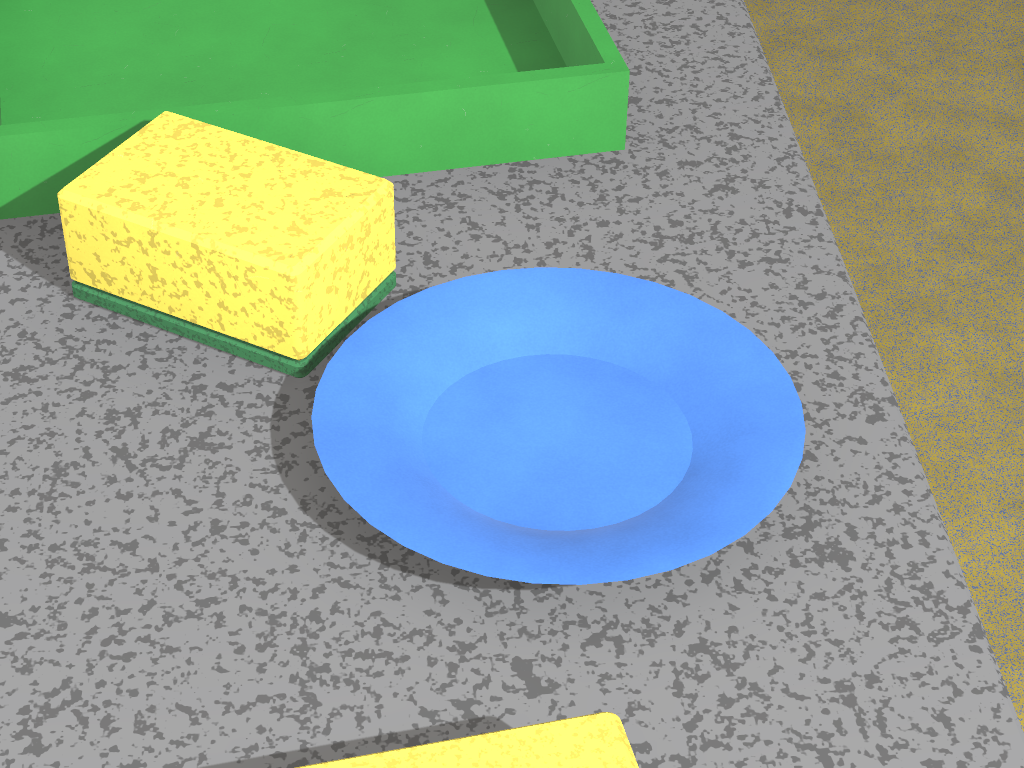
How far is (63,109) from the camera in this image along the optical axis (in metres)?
0.687

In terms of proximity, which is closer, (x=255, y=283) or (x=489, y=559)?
(x=489, y=559)

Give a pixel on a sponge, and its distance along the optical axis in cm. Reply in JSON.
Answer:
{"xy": [231, 241], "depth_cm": 55.8}

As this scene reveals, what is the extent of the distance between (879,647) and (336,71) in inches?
12.98

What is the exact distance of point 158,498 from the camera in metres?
0.531

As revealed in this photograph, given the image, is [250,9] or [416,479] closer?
[416,479]

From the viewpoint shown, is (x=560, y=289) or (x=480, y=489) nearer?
(x=480, y=489)

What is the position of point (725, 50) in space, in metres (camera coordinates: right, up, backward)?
(0.083, 0.129, -0.735)

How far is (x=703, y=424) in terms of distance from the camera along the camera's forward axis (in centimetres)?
55.0

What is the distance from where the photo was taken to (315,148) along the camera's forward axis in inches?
25.50

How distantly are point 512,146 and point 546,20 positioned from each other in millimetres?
95

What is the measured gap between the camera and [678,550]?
49.8 centimetres

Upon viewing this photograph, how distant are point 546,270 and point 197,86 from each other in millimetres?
182

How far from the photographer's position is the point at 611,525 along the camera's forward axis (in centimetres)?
51.9

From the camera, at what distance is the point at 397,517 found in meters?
0.507

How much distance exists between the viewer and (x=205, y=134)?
0.604 meters

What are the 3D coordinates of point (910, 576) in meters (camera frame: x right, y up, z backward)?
(0.107, -0.052, -0.512)

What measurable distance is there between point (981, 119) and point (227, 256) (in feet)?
6.232
